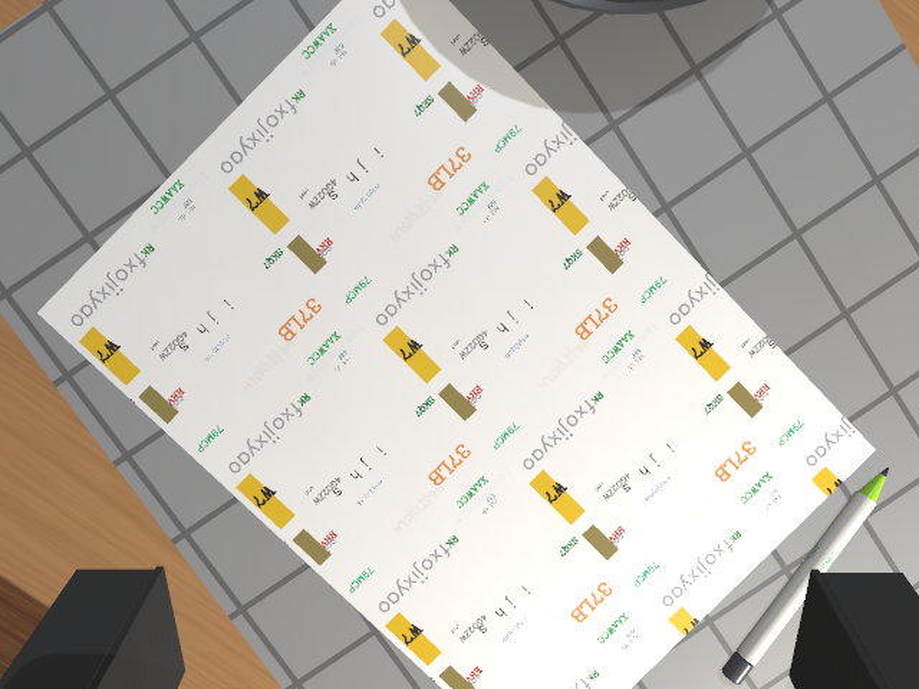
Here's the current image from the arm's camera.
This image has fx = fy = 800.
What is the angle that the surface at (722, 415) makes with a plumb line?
Roughly 90 deg.
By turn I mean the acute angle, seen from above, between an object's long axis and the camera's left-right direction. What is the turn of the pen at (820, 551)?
Roughly 54 deg.
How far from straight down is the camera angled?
Roughly 6 deg.
